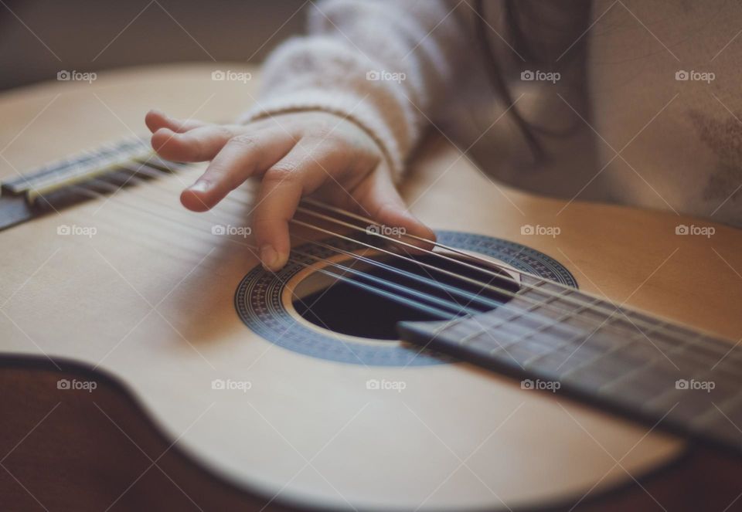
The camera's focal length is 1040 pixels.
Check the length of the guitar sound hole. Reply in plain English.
8.2 cm end to end.
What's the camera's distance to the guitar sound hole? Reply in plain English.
39.5 cm or so.
